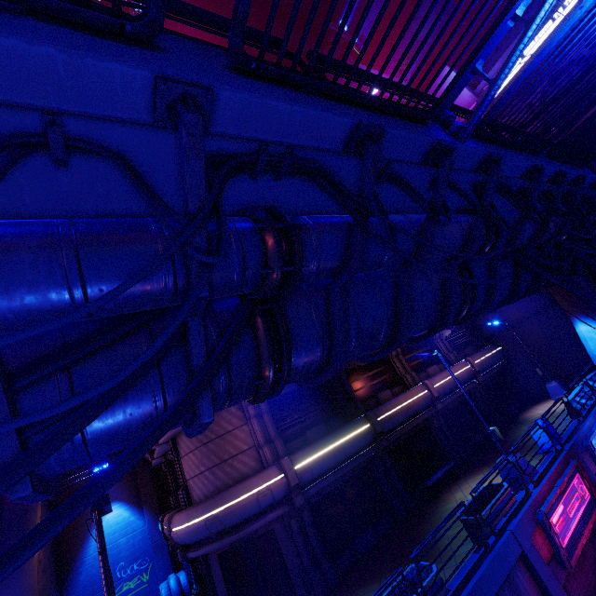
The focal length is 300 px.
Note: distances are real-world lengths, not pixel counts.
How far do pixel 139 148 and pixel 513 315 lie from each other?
26283mm

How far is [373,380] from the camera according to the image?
1797 centimetres

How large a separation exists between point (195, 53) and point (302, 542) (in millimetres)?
14839

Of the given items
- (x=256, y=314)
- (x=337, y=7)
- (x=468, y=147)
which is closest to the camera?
(x=256, y=314)

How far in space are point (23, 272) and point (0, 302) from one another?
0.24 metres

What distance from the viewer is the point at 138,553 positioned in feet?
62.9

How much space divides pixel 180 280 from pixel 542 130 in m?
7.33

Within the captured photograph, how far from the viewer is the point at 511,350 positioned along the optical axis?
22.6m

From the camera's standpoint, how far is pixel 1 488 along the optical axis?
1.93 meters

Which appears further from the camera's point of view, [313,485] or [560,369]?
[560,369]

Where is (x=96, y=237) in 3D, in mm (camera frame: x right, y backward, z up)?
(-1580, -2336, 471)

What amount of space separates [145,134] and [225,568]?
1590cm

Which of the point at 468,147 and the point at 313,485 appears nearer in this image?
the point at 468,147

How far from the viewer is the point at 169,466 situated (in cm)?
1770

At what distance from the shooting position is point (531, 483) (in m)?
10.7

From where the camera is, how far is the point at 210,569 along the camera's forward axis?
1228 cm

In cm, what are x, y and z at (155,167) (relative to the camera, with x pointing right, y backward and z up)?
(-127, -266, 117)

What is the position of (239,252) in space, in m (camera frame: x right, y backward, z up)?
(-0.58, -2.95, 0.45)

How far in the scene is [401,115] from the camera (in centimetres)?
380

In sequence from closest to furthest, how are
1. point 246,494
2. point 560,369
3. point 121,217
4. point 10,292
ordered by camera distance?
point 10,292 < point 121,217 < point 246,494 < point 560,369

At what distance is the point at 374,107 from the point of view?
3516mm

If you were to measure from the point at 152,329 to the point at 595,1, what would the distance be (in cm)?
631
